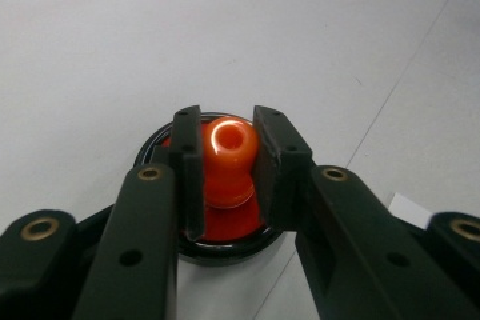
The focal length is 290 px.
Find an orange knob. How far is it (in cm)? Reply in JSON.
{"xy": [228, 135], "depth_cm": 9.7}
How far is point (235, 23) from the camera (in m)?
0.198
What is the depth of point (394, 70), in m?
0.181
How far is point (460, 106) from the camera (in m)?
0.166
